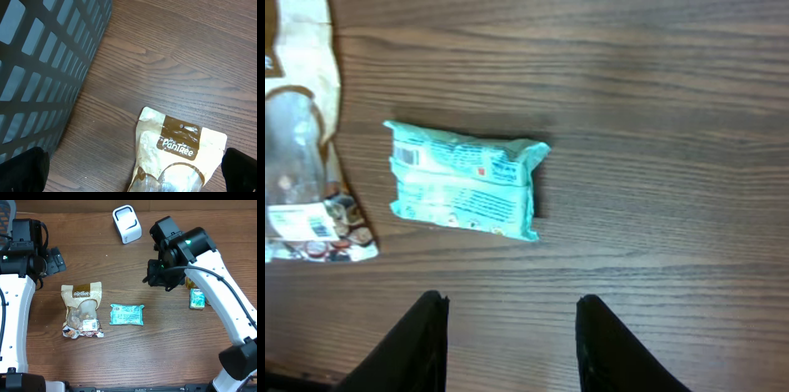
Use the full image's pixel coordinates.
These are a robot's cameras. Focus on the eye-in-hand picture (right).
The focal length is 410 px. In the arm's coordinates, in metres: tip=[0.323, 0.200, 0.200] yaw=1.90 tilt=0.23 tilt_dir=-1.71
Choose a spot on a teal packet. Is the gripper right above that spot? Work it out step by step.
Teal packet: pixel (465, 180)
Where the gripper would land: (583, 123)
Error right in the image ≈ -0.081 m
Error up in the image ≈ -0.042 m
Image right, in the arm's axes = (cos(yaw), sin(yaw)) = (cos(1.90), sin(1.90)) = (-0.323, 0.946)
Image up, in the arm's axes = (-sin(yaw), cos(yaw)) = (-0.946, -0.323)
Move = error right × image right + error up × image up = -0.081 × (-0.323, 0.946) + (-0.042) × (-0.946, -0.323) = (0.066, -0.063) m
Goal = tip + move = (0.323, 0.200) + (0.066, -0.063) = (0.389, 0.137) m
Length of the move = √(0.066² + (-0.063)²) = 0.091 m
Lined up (within 0.02 m)? 0.091 ≥ 0.02, so no
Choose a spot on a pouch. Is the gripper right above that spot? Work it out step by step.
Pouch: pixel (265, 130)
Where the gripper would land: (583, 123)
Error right in the image ≈ -0.253 m
Error up in the image ≈ -0.015 m
Image right, in the arm's axes = (cos(yaw), sin(yaw)) = (cos(1.90), sin(1.90)) = (-0.323, 0.946)
Image up, in the arm's axes = (-sin(yaw), cos(yaw)) = (-0.946, -0.323)
Move = error right × image right + error up × image up = -0.253 × (-0.323, 0.946) + (-0.015) × (-0.946, -0.323) = (0.096, -0.234) m
Goal = tip + move = (0.323, 0.200) + (0.096, -0.234) = (0.419, -0.034) m
Length of the move = √(0.096² + (-0.234)²) = 0.253 m
Lined up (within 0.02 m)? 0.253 ≥ 0.02, so no
